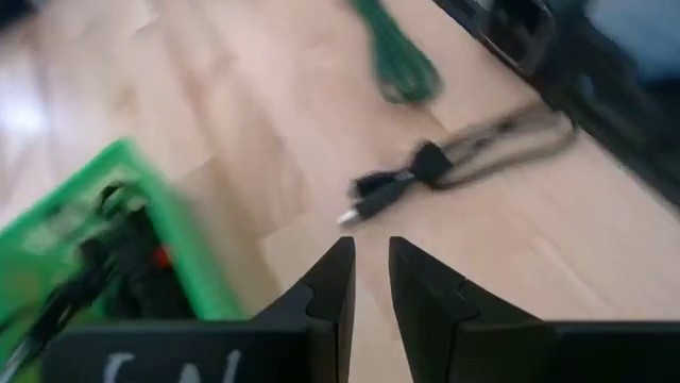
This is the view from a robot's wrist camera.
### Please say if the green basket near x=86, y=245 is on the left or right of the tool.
left

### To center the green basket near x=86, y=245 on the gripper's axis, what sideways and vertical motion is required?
16.1 centimeters left and 4.1 centimeters down

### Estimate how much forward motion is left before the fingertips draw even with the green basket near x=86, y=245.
approx. 8.1 centimeters

